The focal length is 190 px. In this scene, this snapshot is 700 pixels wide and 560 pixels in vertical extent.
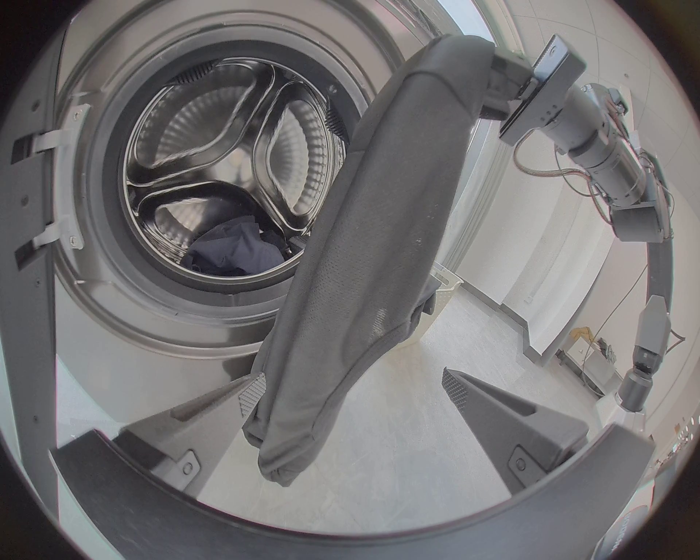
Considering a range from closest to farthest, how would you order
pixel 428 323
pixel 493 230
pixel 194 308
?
1. pixel 194 308
2. pixel 428 323
3. pixel 493 230

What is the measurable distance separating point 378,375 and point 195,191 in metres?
0.732

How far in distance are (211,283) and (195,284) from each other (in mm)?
24

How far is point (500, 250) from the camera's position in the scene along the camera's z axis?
175.1 centimetres

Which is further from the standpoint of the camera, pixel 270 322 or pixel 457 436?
pixel 457 436

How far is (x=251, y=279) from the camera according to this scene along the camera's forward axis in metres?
0.278

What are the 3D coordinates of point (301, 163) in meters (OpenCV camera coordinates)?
(-0.121, -0.292, 0.423)

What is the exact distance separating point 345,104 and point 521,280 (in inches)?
99.22

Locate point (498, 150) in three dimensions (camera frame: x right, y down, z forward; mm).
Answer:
(1436, -1250, 1301)

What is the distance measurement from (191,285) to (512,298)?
2.724m

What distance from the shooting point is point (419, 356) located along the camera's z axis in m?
0.767

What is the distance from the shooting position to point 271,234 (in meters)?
0.421

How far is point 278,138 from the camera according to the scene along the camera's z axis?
1.148 feet

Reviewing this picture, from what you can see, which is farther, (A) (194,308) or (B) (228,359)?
(B) (228,359)

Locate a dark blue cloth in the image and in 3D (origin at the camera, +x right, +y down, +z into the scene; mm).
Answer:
[234,248], at (-203, -54, 300)

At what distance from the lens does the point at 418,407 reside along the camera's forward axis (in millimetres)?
526

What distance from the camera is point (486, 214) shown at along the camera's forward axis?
179.9cm

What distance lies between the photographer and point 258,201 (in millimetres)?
406
